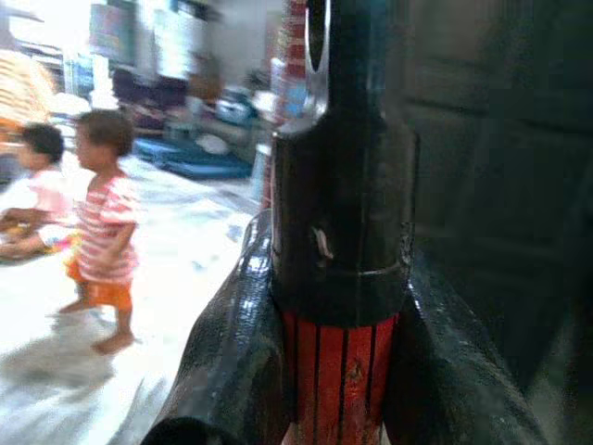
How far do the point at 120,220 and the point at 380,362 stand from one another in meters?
1.23

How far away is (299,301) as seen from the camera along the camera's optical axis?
0.201 feet

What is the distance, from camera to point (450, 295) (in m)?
0.07

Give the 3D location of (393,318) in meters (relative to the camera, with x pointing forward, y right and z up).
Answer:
(0.063, 0.016, -0.017)

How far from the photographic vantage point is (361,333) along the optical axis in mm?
61

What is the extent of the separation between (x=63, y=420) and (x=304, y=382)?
128.8 cm

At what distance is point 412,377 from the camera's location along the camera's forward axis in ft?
0.20

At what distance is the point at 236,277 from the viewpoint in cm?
7.0

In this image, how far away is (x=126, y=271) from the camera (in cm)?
125.2

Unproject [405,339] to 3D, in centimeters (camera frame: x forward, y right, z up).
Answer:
(6.4, 1.8, -2.0)

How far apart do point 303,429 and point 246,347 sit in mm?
28

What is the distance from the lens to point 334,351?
63 mm

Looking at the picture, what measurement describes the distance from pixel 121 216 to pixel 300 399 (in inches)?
47.98

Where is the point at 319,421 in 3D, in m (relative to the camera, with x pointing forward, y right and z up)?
(0.071, 0.004, -0.038)

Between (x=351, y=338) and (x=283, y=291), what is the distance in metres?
0.01

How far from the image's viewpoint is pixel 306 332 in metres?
0.06

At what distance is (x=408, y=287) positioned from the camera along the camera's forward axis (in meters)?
0.07
